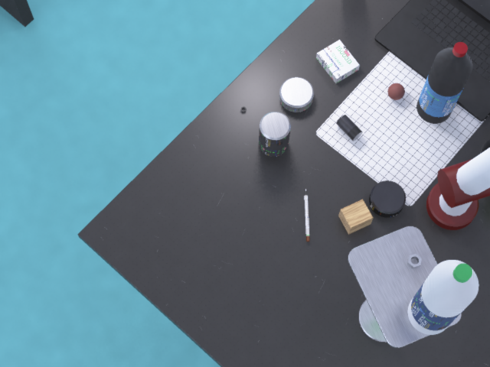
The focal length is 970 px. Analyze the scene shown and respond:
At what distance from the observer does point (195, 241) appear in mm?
2300

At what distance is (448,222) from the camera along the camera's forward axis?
2284 millimetres

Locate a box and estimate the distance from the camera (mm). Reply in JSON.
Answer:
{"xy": [338, 61], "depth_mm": 2440}

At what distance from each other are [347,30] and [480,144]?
44.7 cm

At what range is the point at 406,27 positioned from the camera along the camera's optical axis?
8.181 ft

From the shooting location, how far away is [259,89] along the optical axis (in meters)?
2.442

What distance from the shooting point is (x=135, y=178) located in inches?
92.71

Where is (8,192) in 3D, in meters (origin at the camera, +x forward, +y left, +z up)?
(3.203, 0.784, -0.029)

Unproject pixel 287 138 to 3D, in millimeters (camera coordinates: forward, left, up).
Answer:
(2309, -101, 107)

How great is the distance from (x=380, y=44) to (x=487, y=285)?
67.1cm

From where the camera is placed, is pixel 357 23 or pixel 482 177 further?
pixel 357 23

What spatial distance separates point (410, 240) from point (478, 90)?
24.09 inches

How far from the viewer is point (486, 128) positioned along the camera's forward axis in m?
2.408

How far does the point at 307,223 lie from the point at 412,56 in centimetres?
52.7

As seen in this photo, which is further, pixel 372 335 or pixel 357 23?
pixel 357 23

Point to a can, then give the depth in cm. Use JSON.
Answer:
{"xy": [296, 94], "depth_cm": 239.9}

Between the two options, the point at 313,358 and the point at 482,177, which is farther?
the point at 313,358

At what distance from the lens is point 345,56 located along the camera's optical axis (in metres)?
2.445

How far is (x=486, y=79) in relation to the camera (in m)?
2.442
